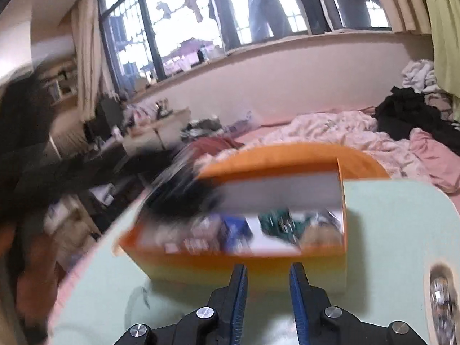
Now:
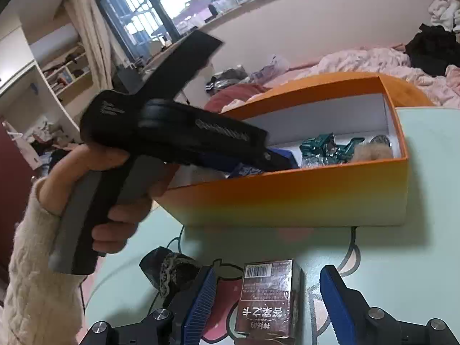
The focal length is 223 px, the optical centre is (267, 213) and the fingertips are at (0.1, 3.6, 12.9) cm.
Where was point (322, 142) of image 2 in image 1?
[278, 217]
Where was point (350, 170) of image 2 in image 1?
[297, 256]
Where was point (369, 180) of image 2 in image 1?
[313, 258]
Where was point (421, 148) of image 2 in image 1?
[369, 220]
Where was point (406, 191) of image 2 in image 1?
[346, 267]
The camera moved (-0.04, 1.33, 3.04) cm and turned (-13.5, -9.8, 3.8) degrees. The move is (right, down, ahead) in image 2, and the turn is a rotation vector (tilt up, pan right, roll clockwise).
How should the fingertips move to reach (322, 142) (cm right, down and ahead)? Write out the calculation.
Match in image 1: (278, 217)
Lens distortion: too large to triangulate
Depth ≈ 20.1 cm
Right of the camera ≈ 5.2 cm
Down from the camera ≈ -6.7 cm
From the fingertips = (right, down, depth) - fingertips = (5.2, -6.7, 20.1) - (0.1, 3.6, 12.9) = (5.1, -10.3, 7.2) cm
If I closed now, would that point be between the fingertips? no
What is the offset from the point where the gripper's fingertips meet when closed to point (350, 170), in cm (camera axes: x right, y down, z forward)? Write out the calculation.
Match in image 1: (297, 256)
Lens distortion: too large to triangulate
Depth ≈ 11.6 cm
Right of the camera ≈ 4.6 cm
Down from the camera ≈ -2.4 cm
From the fingertips = (right, down, depth) - fingertips = (4.6, -2.4, 11.6) - (0.1, 3.6, 12.9) = (4.5, -6.0, -1.3) cm
If I closed now, would that point be between the fingertips? no
